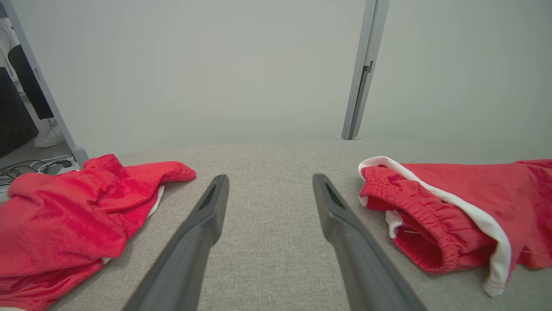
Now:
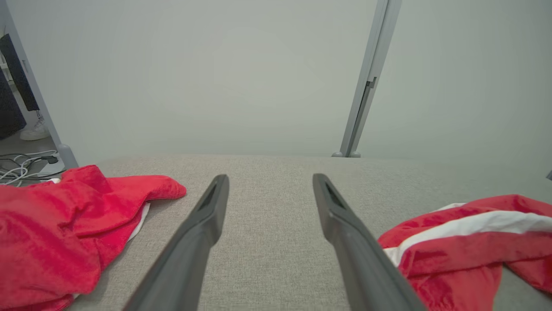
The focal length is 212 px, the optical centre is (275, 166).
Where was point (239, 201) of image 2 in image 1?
[244, 181]
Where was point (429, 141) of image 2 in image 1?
[430, 122]
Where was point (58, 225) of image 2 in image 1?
[87, 201]
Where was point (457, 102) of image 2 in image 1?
[456, 80]
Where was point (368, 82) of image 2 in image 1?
[365, 66]
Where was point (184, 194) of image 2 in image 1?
[194, 177]
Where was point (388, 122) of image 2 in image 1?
[388, 105]
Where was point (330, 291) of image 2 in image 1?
[329, 249]
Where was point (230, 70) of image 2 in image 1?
[229, 64]
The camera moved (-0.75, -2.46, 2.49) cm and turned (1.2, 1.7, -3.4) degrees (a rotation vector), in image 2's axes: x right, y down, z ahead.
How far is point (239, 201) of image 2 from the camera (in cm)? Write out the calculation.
Match in image 1: (244, 181)
Lens distortion: small
Corrected for the turn = (244, 181) rotated by (-1.2, -1.7, 3.4) degrees = (237, 183)
Shift in y = 183 − 201 = -18 px
Pixels from centre = 183 − 166 = 17 px
Depth = (focal length × move down − pixels from centre × move ahead) ÷ shift = (212 × (-2.46) − 17 × 2.49) ÷ (-18) = (-521.52 − 42.33) ÷ (-18) = -563.85 ÷ (-18) = 31.3 cm
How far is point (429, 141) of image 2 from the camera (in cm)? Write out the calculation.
Match in image 1: (430, 122)
Lens distortion: small
Corrected for the turn = (430, 122) rotated by (-1.2, -1.7, 3.4) degrees = (422, 136)
Shift in x = 422 − 429 = -7 px, too small to triangulate
Depth by eye ≈ 78.3 cm
